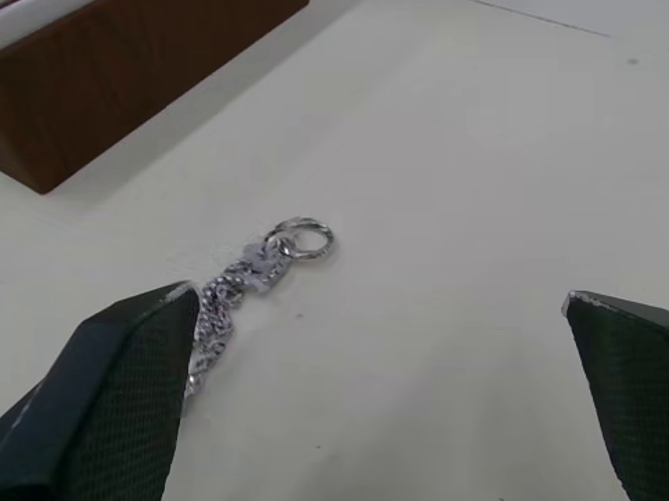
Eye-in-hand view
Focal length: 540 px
- Distance (the surface at (359, 397), the surface at (195, 169)) (centimeters): 11.0
- Distance (the surface at (105, 100), the surface at (442, 475)) (centimeters): 17.2
- Distance (the surface at (200, 2), the surface at (158, 354)) (centimeters): 18.3
- far object the surface at (359, 397) vs the surface at (313, 150): surface at (313, 150)
- depth to the surface at (200, 2) (centimeters): 22.0
